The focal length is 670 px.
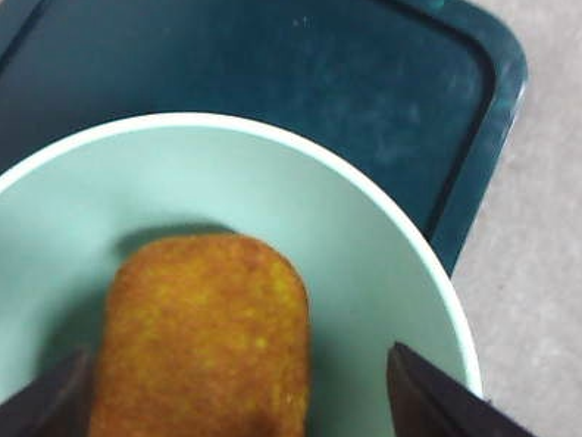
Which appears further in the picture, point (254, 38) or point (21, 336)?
point (254, 38)

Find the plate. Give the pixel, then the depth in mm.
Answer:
(350, 278), 168 mm

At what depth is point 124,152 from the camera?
15.4cm

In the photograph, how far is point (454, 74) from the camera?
23.0 centimetres

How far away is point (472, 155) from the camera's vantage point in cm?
22.1

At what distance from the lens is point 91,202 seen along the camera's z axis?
0.17 m

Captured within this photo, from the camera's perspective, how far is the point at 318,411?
181 mm

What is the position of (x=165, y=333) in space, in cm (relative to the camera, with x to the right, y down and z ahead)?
(-2.8, 2.6, 14.9)

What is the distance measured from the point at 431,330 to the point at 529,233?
0.09 m

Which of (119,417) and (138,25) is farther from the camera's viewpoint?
(138,25)

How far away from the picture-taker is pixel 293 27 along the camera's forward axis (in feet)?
0.74

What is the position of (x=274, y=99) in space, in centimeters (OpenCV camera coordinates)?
(-0.6, -3.9, 21.8)

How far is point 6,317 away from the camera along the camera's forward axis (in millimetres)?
161

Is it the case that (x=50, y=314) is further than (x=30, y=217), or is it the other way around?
(x=50, y=314)

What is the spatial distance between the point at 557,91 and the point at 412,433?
16.6 cm

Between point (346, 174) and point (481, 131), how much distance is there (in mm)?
88

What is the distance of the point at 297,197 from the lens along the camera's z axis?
0.17 metres

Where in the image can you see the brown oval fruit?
(199, 400)
